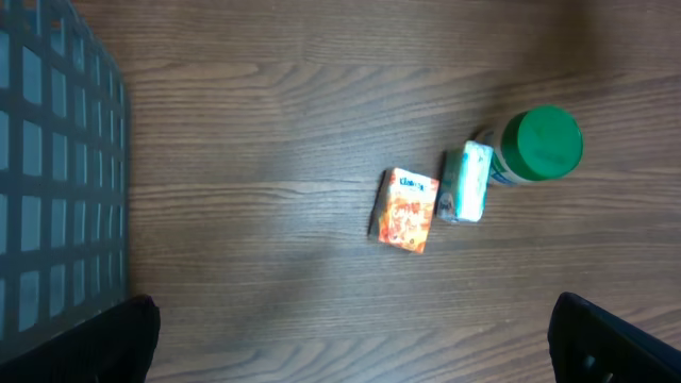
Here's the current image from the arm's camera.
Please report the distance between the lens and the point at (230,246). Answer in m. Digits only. 0.336
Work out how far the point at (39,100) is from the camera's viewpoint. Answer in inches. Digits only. 6.7
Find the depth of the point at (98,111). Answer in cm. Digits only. 24.0
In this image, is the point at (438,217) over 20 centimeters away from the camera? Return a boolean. true
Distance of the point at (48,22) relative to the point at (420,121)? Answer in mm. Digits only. 309
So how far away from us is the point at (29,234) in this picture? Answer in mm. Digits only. 159
